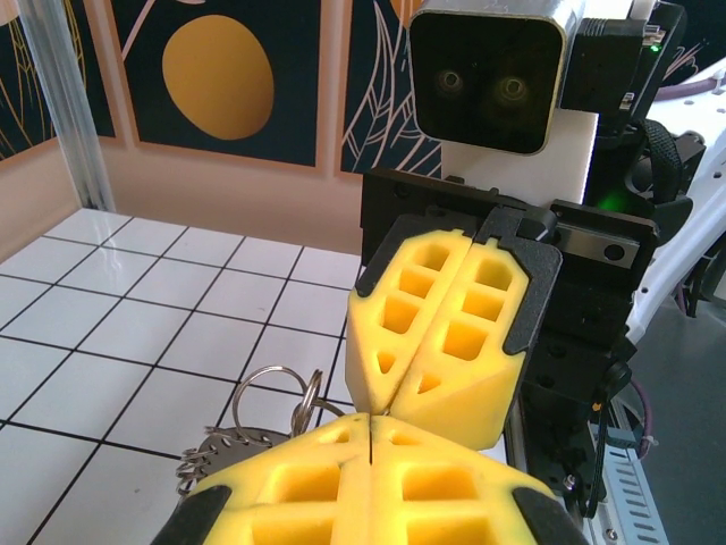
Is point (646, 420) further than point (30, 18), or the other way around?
point (30, 18)

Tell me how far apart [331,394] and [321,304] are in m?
0.156

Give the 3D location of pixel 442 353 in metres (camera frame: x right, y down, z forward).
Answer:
(0.021, 0.020, 0.113)

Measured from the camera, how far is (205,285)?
0.638 meters

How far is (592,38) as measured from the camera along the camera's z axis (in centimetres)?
11.1

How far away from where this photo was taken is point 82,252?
673 millimetres

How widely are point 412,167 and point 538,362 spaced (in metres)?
0.579

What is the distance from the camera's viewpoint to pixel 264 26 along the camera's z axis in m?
0.630

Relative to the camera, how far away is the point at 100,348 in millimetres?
528

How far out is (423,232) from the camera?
0.142m

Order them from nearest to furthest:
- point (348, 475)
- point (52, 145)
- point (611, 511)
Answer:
point (348, 475) → point (611, 511) → point (52, 145)

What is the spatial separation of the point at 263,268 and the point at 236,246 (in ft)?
0.249

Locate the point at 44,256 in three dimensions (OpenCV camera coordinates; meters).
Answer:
(-0.467, -0.028, 0.657)

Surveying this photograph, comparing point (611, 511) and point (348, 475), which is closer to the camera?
point (348, 475)

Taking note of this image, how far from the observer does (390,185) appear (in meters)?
0.165

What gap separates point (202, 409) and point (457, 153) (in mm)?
415

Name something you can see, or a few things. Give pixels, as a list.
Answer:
- keyring [271, 392]

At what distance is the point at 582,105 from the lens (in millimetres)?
126
